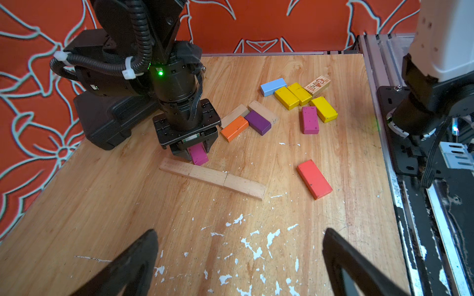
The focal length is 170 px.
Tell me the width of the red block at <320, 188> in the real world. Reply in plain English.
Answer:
About 0.034 meters, judging by the image.
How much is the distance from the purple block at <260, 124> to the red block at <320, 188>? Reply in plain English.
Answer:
Around 0.165 meters.
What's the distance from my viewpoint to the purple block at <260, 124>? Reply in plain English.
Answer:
I'd say 0.367 meters.
